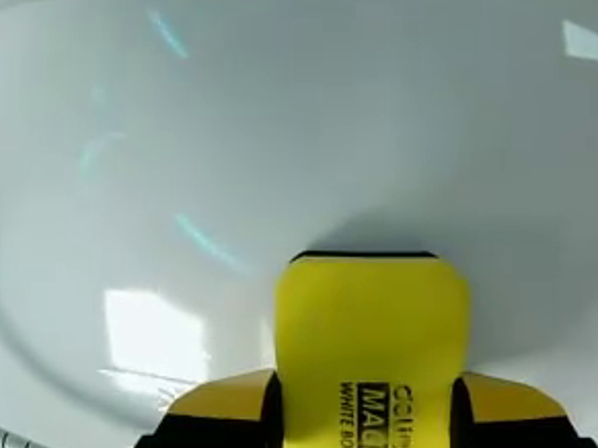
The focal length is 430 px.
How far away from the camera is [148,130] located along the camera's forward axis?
0.138 m

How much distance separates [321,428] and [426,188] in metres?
0.076

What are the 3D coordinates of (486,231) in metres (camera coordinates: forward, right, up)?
(0.126, 0.058, -0.003)

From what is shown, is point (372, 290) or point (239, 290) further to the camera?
point (239, 290)

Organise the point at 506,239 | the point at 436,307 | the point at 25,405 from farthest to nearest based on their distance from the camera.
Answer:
the point at 25,405
the point at 506,239
the point at 436,307

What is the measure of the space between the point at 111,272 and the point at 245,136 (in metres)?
0.066

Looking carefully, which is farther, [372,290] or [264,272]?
[264,272]

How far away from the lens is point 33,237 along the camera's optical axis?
0.476 ft

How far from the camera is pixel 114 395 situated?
0.468ft

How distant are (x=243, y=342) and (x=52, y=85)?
4.70 inches

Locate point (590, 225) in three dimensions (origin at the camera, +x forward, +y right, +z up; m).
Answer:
(0.121, 0.097, -0.002)

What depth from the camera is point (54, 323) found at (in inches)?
5.71

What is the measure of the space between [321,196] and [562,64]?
0.309 ft

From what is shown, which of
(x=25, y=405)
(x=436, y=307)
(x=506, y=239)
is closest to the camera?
(x=436, y=307)

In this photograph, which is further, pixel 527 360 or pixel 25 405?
pixel 25 405

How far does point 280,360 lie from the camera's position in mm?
102

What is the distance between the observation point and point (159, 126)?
0.451 ft

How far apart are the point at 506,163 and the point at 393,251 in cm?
4.6

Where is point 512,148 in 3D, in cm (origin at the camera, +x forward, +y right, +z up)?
(12.4, 6.7, 2.3)

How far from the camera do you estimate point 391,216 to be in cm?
12.9

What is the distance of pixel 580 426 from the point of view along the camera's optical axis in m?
0.123

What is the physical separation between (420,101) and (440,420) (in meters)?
0.093

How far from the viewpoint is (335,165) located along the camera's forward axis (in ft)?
0.429
